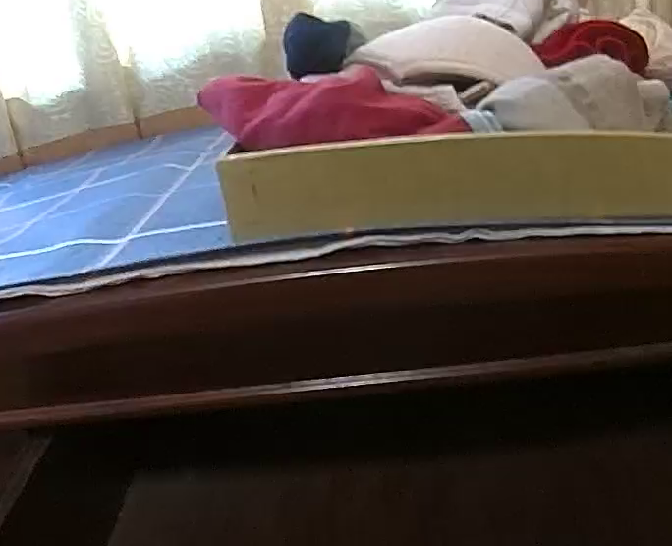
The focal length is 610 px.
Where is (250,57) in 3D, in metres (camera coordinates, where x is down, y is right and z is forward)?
(-0.270, -0.097, 0.710)

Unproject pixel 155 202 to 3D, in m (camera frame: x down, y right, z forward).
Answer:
(-0.040, -0.096, 0.314)

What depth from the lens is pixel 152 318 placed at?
19.4 cm

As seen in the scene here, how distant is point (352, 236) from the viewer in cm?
20.0

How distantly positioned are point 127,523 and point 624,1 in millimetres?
813

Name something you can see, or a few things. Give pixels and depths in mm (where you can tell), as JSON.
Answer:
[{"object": "dark brown desk", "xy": [260, 346], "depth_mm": 206}, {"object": "tray", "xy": [555, 189], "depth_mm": 197}, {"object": "blue-checked bench", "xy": [25, 238]}]

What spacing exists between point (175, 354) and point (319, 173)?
81 mm

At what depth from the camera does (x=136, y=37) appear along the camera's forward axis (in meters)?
0.689

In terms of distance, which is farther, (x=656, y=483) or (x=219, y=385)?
(x=656, y=483)

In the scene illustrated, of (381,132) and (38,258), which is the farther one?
(38,258)

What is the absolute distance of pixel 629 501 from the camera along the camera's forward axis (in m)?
0.274

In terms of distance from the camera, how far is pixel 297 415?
0.372 metres

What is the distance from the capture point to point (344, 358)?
0.211 metres

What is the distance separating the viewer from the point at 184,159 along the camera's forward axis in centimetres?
47.3

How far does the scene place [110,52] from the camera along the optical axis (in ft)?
2.264

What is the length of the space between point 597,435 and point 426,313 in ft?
0.644

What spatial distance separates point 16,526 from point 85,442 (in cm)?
8.0

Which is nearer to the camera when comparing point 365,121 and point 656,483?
point 365,121
